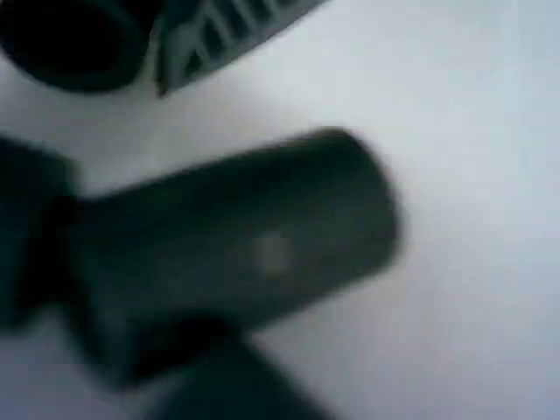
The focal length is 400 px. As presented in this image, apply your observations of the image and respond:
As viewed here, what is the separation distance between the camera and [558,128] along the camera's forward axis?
0.378ft

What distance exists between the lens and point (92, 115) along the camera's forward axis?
119 mm

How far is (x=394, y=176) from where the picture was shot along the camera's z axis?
0.126 meters
